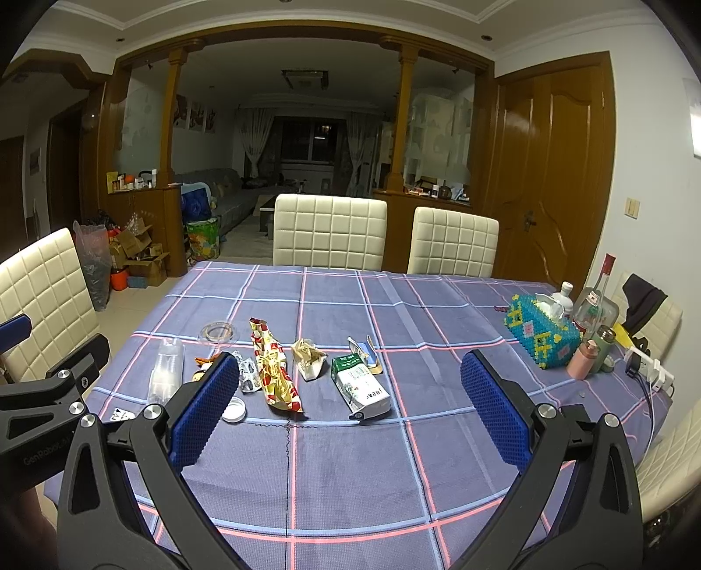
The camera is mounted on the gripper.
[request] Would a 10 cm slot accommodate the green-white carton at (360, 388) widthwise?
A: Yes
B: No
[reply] A
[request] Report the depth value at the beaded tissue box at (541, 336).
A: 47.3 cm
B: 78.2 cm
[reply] A
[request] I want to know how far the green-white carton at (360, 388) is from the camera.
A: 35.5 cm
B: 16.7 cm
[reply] A
